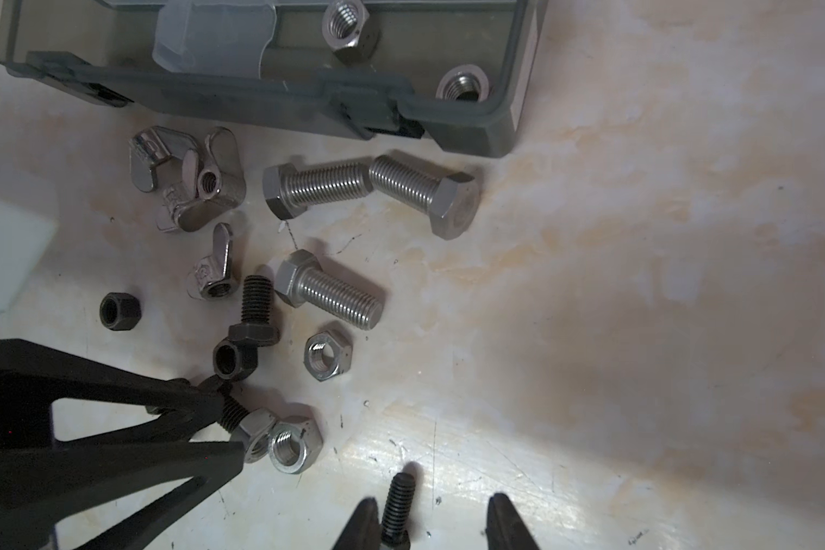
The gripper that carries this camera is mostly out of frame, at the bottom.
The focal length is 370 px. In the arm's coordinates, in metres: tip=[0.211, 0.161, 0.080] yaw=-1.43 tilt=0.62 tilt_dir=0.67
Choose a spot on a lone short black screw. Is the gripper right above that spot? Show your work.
Lone short black screw: at (397, 522)
Where the gripper would land: (494, 446)
Offset right in the picture: about -0.042 m
Offset up in the picture: about -0.033 m
Picture right, in the arm's axes = (cos(yaw), sin(yaw)) = (cos(-1.43), sin(-1.43)) = (0.140, -0.990)
Picture up, in the arm's axes = (-sin(yaw), cos(yaw)) = (0.990, 0.140)
Move = offset right * picture right + offset up * picture up = -0.042 * (0.140, -0.990) + (-0.033) * (0.990, 0.140) = (-0.039, 0.037) m
New position = tip + move = (0.211, 0.161) + (-0.039, 0.037) = (0.172, 0.198) m
Distance to move = sqrt((-0.039)^2 + 0.037^2) = 0.054 m
Lined up (within 0.02 m)? 0.054 >= 0.02, so no
